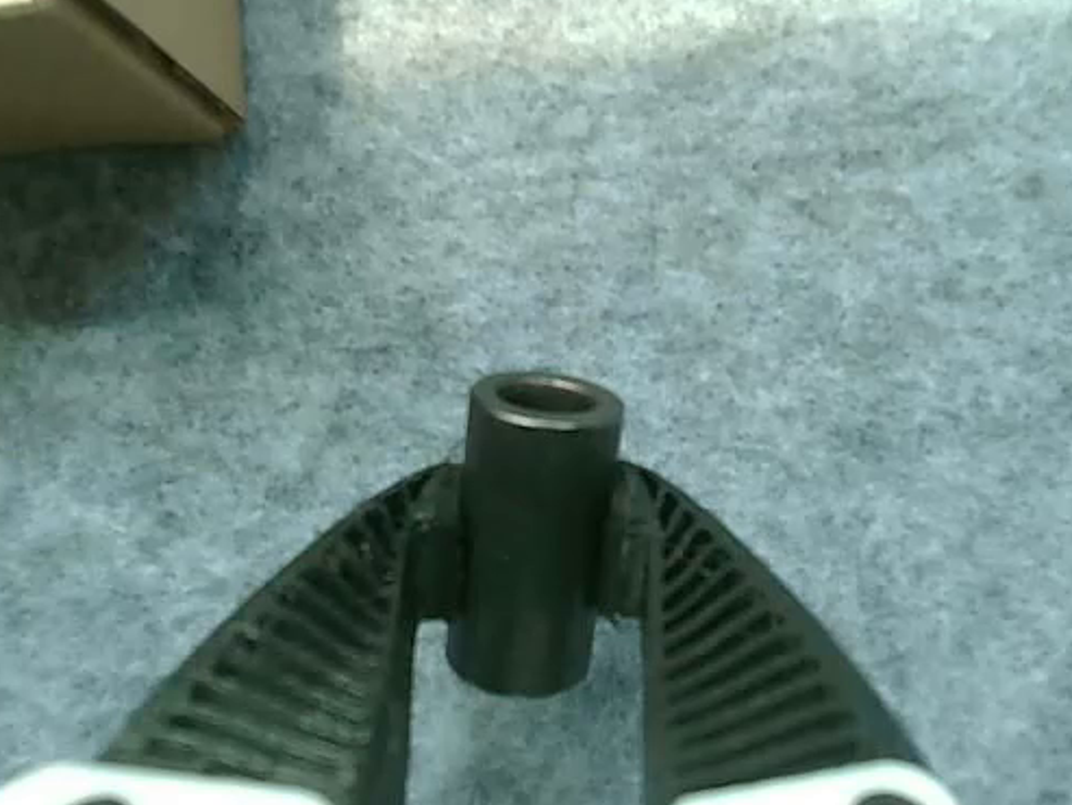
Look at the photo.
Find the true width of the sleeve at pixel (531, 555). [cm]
Something like 1.8 cm.
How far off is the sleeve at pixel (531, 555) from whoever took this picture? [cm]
About 11.4 cm.
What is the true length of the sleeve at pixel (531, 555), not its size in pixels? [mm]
It's 39 mm long.
